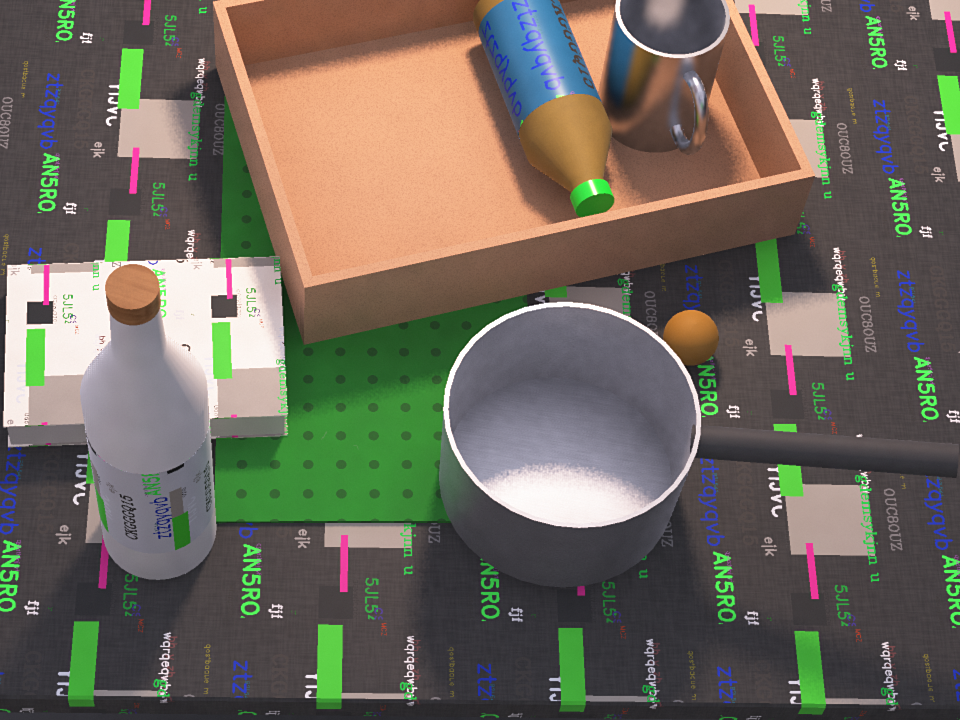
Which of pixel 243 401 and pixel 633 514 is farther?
pixel 243 401

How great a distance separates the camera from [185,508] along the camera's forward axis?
4.502ft

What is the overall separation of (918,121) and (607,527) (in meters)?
0.500

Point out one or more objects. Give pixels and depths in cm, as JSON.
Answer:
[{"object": "bottle", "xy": [549, 96], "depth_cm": 159.2}]

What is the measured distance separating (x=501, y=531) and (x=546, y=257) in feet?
0.749

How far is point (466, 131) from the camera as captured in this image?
165.1cm

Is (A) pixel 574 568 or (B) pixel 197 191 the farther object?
(B) pixel 197 191

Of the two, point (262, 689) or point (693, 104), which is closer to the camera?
point (262, 689)

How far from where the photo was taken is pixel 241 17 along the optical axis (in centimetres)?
161.8

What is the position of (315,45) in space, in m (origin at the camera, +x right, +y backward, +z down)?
(-0.127, -1.673, -0.242)

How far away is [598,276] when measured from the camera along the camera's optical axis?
1592 mm

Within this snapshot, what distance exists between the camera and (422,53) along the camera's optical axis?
5.534 ft

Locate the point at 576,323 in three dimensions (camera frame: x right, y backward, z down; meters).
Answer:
(0.066, -1.484, -0.025)

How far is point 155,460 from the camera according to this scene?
1303 millimetres

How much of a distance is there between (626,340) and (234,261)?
28.7 centimetres

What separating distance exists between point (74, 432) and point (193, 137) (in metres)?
0.274

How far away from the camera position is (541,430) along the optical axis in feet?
4.989

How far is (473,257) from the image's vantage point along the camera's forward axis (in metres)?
1.516
